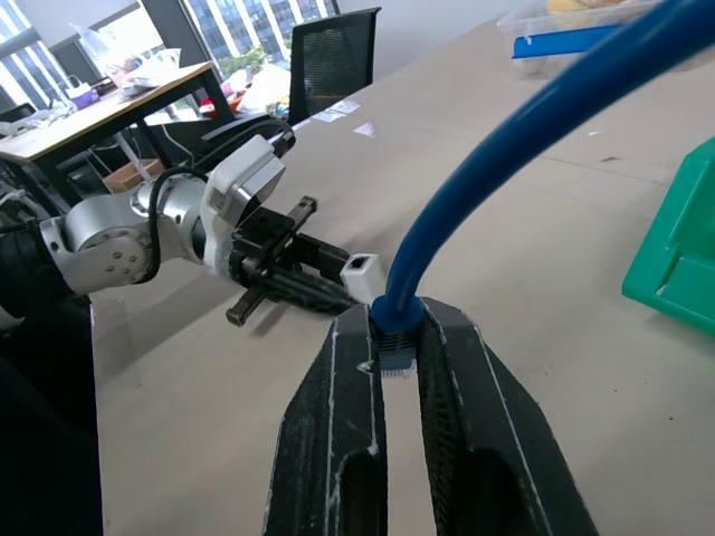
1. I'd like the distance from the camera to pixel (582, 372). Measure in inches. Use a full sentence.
The estimated depth of pixel (582, 372) from the camera is 7.6 inches.
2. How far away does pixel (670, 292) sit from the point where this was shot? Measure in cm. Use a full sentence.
In this image, the depth of pixel (670, 292) is roughly 17.8 centimetres.
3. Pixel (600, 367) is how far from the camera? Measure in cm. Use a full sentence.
From the viewpoint of this photo, pixel (600, 367) is 19.3 centimetres away.
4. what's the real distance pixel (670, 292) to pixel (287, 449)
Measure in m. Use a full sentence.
A straight line from pixel (670, 292) to pixel (287, 449) would be 0.182 metres long.
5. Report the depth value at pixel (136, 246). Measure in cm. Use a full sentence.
From the lens, pixel (136, 246) is about 31.7 centimetres away.
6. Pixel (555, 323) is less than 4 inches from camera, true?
No
